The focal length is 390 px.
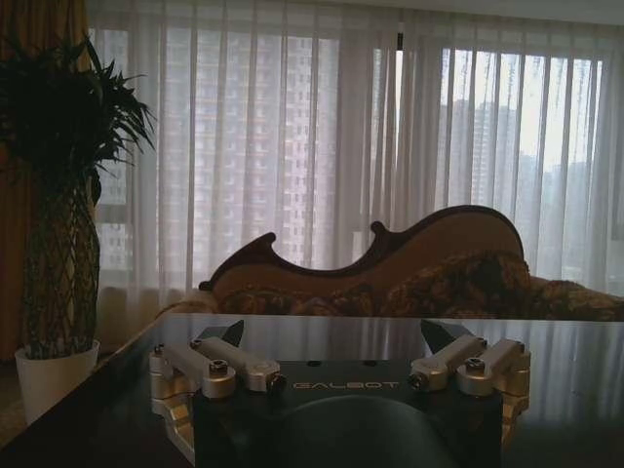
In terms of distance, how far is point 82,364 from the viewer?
170.6 centimetres

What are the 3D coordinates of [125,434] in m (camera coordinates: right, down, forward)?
(-0.153, 0.160, 0.311)

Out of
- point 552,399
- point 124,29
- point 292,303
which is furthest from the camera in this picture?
point 124,29

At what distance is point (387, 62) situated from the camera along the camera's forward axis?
2.529 metres

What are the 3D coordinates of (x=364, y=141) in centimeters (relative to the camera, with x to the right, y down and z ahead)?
(33.6, -63.1, 253.5)

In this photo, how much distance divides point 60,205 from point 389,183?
186.2 centimetres

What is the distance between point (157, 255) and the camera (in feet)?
8.091

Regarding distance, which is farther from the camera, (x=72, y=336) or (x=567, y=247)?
(x=567, y=247)

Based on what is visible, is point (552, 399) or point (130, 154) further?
point (130, 154)

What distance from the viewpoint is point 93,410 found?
0.351 m

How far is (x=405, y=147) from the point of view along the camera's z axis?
257.4cm

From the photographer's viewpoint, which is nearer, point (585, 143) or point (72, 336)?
point (72, 336)

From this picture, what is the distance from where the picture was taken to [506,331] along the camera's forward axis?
66.1 cm

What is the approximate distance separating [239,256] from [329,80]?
1336mm

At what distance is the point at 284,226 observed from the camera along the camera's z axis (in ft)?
8.242

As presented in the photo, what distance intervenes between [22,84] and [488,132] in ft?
8.575

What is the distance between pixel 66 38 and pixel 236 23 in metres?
0.966

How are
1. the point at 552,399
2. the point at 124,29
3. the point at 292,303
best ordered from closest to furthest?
the point at 552,399
the point at 292,303
the point at 124,29

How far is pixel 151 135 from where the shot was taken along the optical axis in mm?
2408

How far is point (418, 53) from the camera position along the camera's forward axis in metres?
2.560

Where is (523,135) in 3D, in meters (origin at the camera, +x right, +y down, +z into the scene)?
(1.445, -0.707, 2.635)

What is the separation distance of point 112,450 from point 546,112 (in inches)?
122.34

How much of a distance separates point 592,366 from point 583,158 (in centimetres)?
274.8
